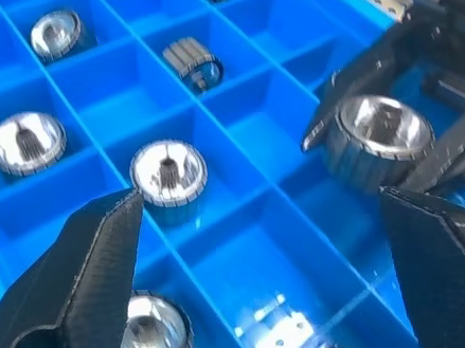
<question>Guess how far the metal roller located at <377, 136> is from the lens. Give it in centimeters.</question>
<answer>15.0 cm</answer>
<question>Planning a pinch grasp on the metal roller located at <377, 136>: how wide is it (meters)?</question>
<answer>0.030 m</answer>
